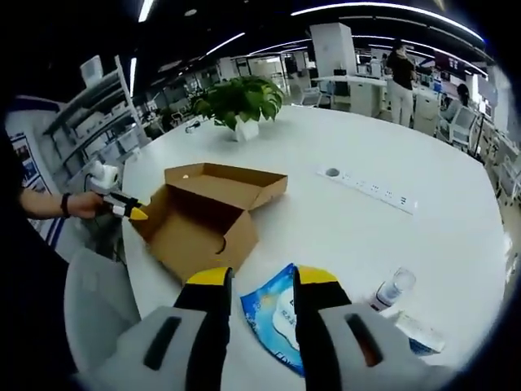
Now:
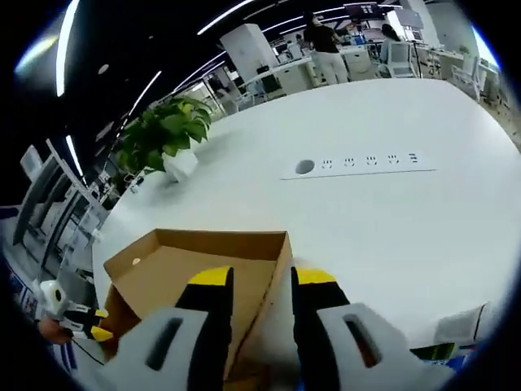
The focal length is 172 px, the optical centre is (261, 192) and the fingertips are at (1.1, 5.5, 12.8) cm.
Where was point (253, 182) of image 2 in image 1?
[296, 166]
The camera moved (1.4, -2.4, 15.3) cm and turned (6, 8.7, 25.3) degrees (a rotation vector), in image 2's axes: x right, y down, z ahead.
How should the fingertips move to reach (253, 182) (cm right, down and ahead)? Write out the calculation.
Match in image 1: (296, 166)
Lens distortion: small
Corrected for the turn = (296, 166) rotated by (-6, -8.7, -25.3) degrees = (260, 177)
Shift in x = 260 − 253 = 7 px, too small to triangulate
Depth ≈ 36.1 cm
Right of the camera = (x − centre x) × depth ÷ focal length = (253 − 261) × 36.1 ÷ 172 = -1.7 cm
Down from the camera = (y − centre y) × depth ÷ focal length = (182 − 192) × 36.1 ÷ 172 = -2.1 cm
From the fingertips = (right, down, depth) − fingertips = (-1.7, -2.1, 36.1) − (1.1, 5.5, 12.8) = (-2.8, -7.6, 23.3) cm
Between the fingers? no
